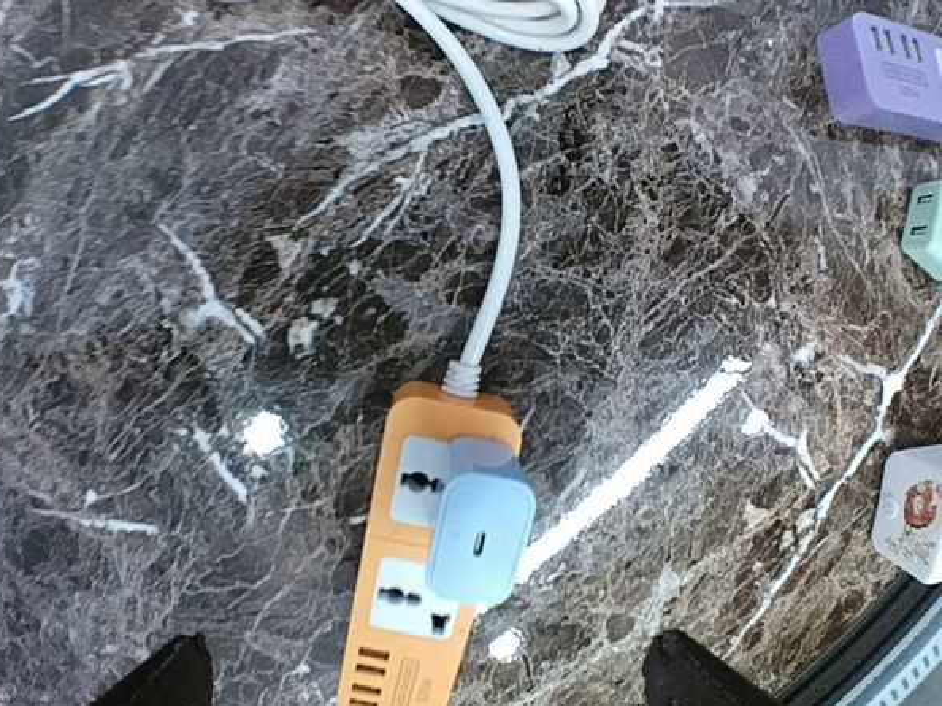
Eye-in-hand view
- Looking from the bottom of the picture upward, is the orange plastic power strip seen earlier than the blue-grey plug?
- Yes.
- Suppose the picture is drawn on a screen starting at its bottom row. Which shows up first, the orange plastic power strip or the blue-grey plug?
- The orange plastic power strip.
